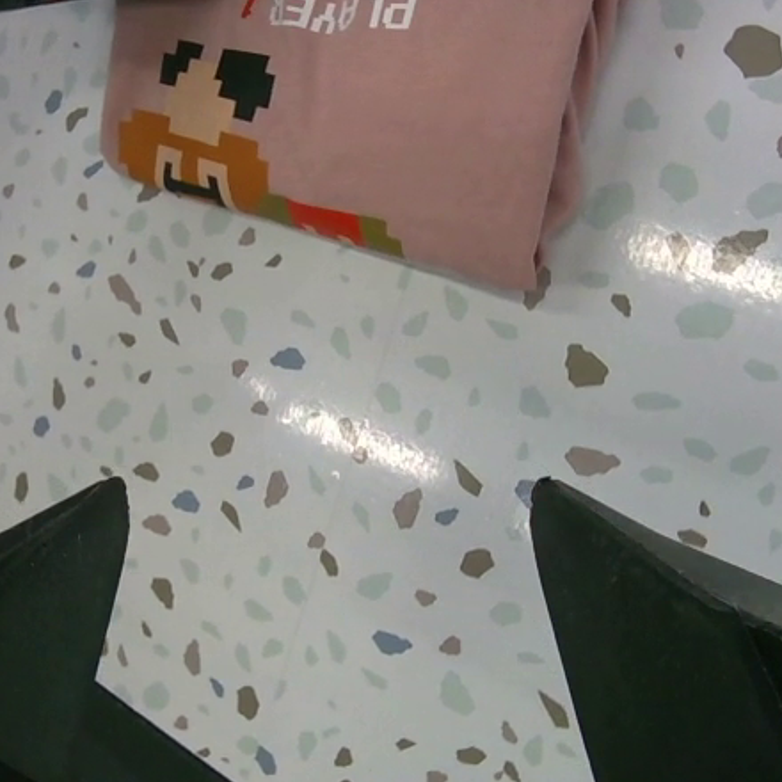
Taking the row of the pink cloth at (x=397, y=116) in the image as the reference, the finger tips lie below it.
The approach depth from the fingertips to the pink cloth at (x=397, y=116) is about 6.9 inches.
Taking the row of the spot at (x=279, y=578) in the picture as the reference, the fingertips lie above it.
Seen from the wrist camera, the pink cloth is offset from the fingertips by 1.0 inches to the right.
